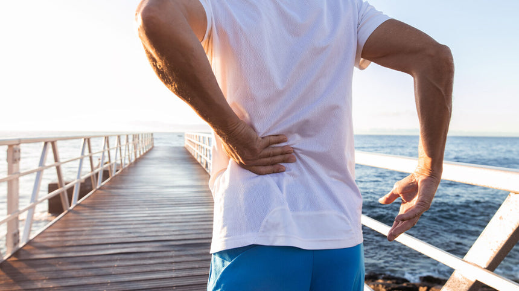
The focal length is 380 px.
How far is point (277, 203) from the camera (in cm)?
89.8
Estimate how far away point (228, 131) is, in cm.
96.1
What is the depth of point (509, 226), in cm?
143.3
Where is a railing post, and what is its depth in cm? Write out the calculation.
Location: (12, 198)
Edges: (10, 253), (15, 144)
Size in the image = √((15 − 10)² + (253 − 144)²) = 109 px
Physical size ≈ 106.0 cm
Distance = focal length × physical size ÷ size in the image = 380 × 106.0 ÷ 109 = 369.5 cm
